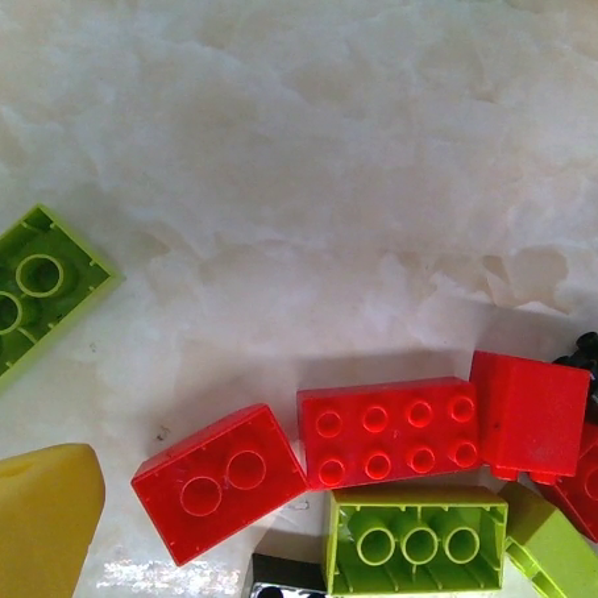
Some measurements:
Were the wrist camera rolled upside down about its lens axis, would the long red brick @ (x=390, y=430) show up to the right or left of the shorter red brick @ (x=219, y=478)? left
Which direction, left or right in the image, do you nudge the shorter red brick @ (x=219, y=478) to move it farther from the long red brick @ (x=390, y=430)? left
